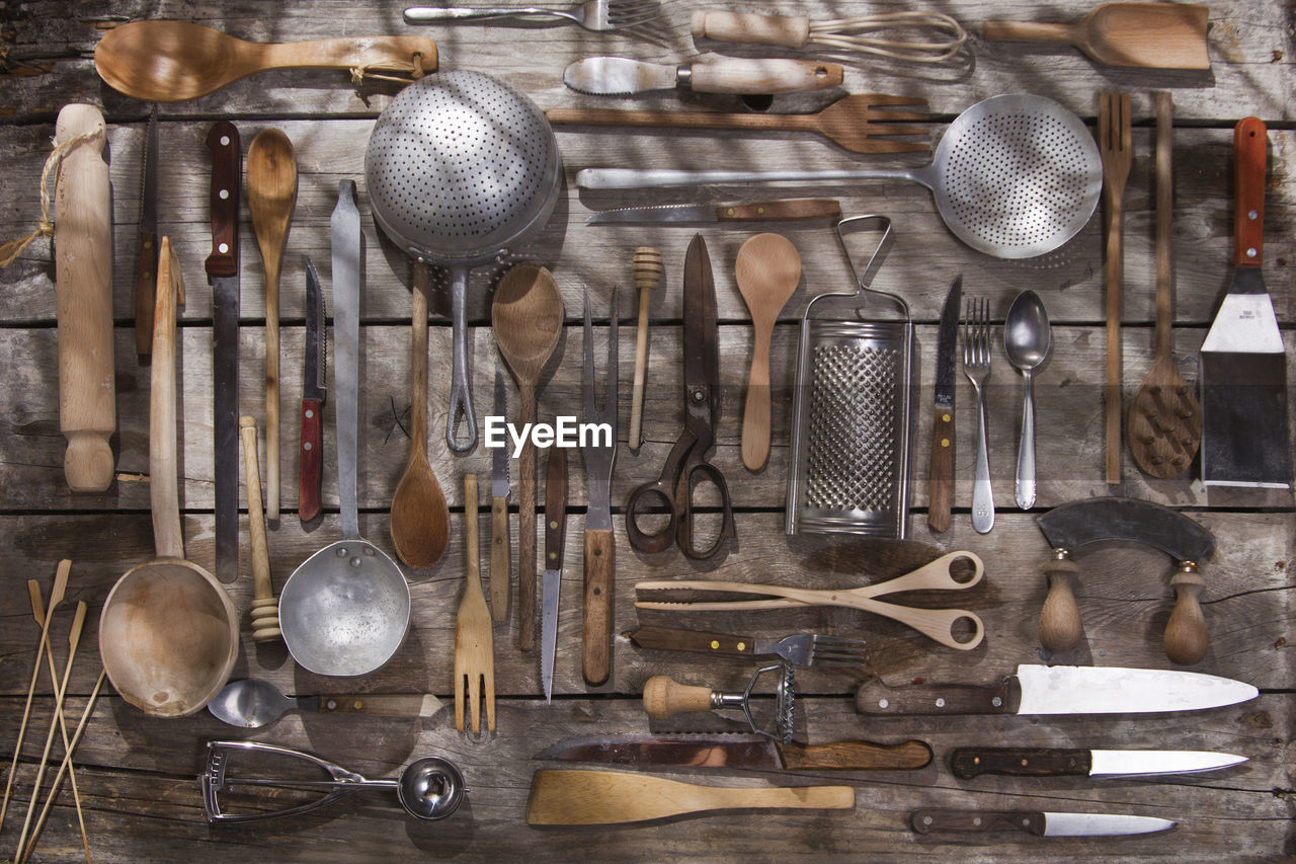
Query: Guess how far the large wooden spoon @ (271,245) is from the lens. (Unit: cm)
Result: 91.9
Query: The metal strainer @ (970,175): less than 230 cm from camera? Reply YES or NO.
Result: YES
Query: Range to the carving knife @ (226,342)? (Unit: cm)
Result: 91.7
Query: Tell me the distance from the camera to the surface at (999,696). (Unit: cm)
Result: 91.8
